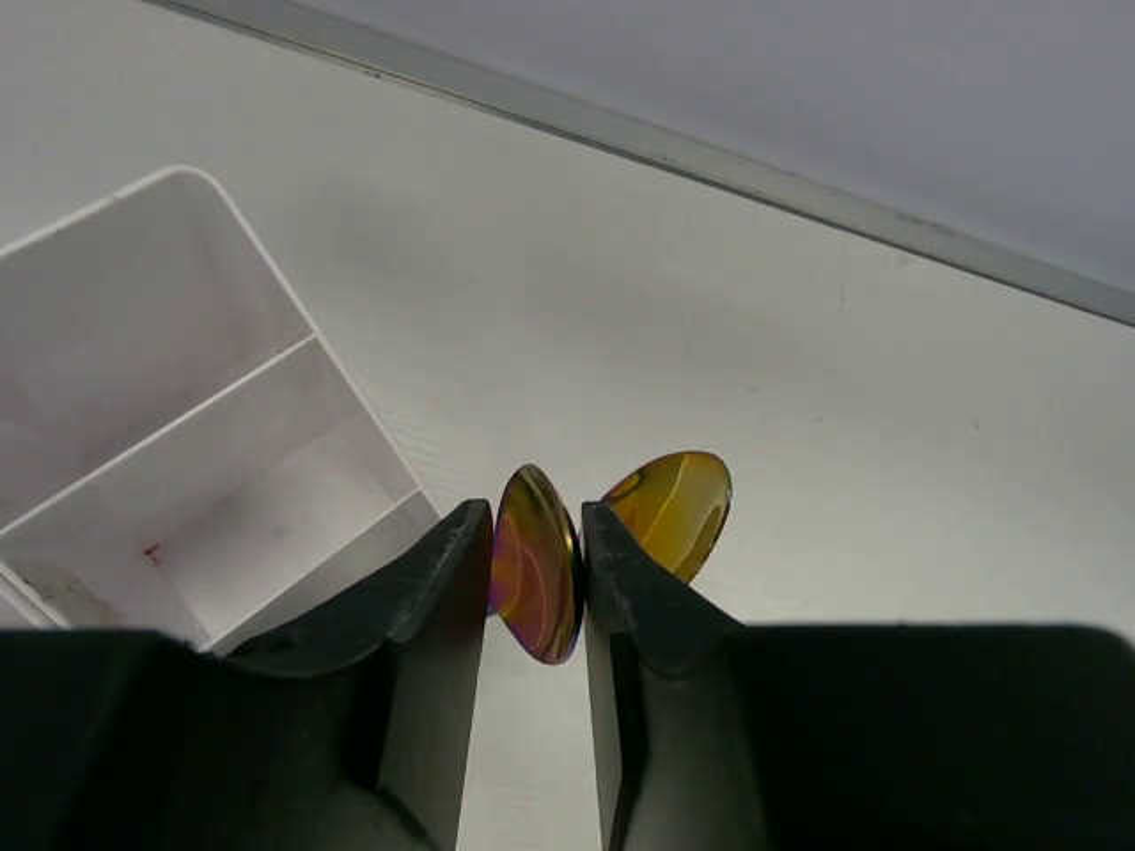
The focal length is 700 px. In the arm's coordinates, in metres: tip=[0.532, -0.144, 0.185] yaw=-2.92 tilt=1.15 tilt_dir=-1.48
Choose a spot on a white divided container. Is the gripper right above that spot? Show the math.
White divided container: at (213, 444)
Going straight down, the gripper lands at: (443, 563)
Gap right in the image ≈ -0.080 m
Gap up in the image ≈ 0.028 m
Image right, in the arm's axes = (cos(yaw), sin(yaw)) = (cos(-2.92), sin(-2.92)) = (-0.976, -0.220)
Image up, in the arm's axes = (-sin(yaw), cos(yaw)) = (0.220, -0.976)
Move = gap right * image right + gap up * image up = -0.080 * (-0.976, -0.220) + 0.028 * (0.220, -0.976) = (0.084, -0.010) m
Target = tip + move = (0.532, -0.144) + (0.084, -0.010) = (0.616, -0.154) m
Distance to move = sqrt(0.084^2 + (-0.010)^2) = 0.085 m
Lined up (within 0.02 m)? 0.085 >= 0.02, so no
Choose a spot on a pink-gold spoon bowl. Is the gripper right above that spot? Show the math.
Pink-gold spoon bowl: at (540, 566)
Going straight down, the gripper lands at: (443, 563)
Gap right in the image ≈ -0.001 m
Gap up in the image ≈ -0.012 m
Image right, in the arm's axes = (cos(yaw), sin(yaw)) = (cos(-2.92), sin(-2.92)) = (-0.976, -0.220)
Image up, in the arm's axes = (-sin(yaw), cos(yaw)) = (0.220, -0.976)
Move = gap right * image right + gap up * image up = -0.001 * (-0.976, -0.220) + (-0.012) * (0.220, -0.976) = (-0.002, 0.012) m
Target = tip + move = (0.532, -0.144) + (-0.002, 0.012) = (0.530, -0.132) m
Distance to move = sqrt((-0.002)^2 + 0.012^2) = 0.012 m
Lined up (within 0.02 m)? 0.012 < 0.02, so yes
